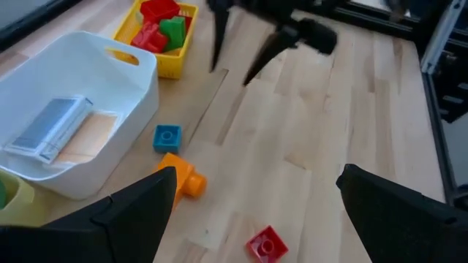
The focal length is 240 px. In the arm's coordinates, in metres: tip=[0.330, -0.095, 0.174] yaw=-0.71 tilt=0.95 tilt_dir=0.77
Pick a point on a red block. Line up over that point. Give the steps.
Red block: at (265, 245)
Spot straight below the gripper: (225, 244)
Offset right in the image ≈ 0.042 m
Offset up in the image ≈ -0.002 m
Image right, in the arm's axes = (cos(yaw), sin(yaw)) = (cos(-0.71), sin(-0.71)) = (0.758, -0.652)
Image up, in the arm's axes = (-sin(yaw), cos(yaw)) = (0.652, 0.758)
Move = offset right · image right + offset up · image up = 0.042 · (0.758, -0.652) + (-0.002) · (0.652, 0.758) = (0.031, -0.029) m
New position = tip + move = (0.330, -0.095) + (0.031, -0.029) = (0.361, -0.124) m
Distance to move = √(0.031² + (-0.029)²) = 0.042 m
Lined up to begin with (within 0.02 m)? 0.042 ≥ 0.02, so no
